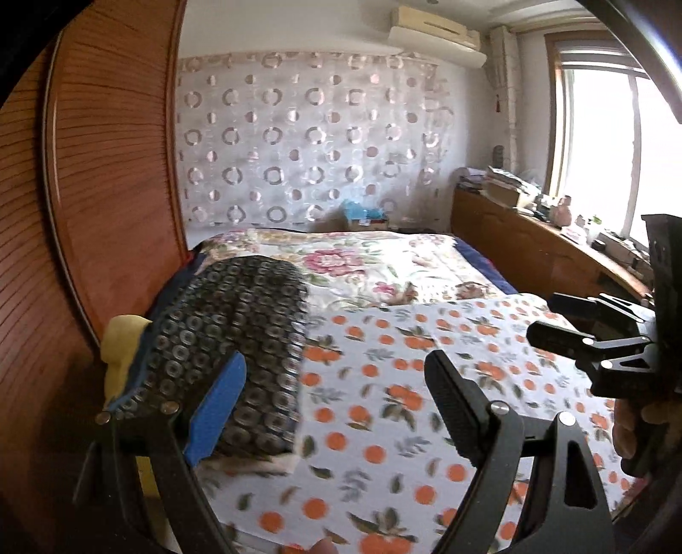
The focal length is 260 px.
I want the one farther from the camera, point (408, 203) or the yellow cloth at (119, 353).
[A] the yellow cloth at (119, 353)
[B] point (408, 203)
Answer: [B]
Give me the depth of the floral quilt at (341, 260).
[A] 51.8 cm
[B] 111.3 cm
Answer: [B]
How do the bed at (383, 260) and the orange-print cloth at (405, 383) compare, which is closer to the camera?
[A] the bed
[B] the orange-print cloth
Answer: [B]
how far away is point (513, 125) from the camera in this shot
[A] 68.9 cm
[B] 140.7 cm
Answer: [B]
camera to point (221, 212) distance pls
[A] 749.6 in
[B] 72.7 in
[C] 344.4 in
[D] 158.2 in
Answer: [B]
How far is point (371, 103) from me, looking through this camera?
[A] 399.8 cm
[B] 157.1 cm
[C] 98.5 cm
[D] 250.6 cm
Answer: [B]
